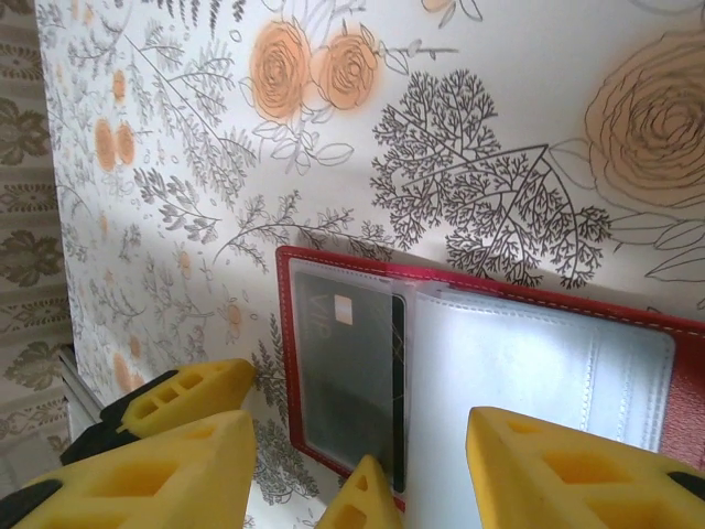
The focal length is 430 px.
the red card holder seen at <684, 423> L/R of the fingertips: right
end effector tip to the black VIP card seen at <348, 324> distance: 7.6 centimeters
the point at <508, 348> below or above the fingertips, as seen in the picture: above
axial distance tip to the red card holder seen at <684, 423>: 0.7 centimeters
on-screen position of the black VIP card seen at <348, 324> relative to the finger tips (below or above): above
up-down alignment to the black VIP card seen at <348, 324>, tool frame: down: 2.1 centimeters
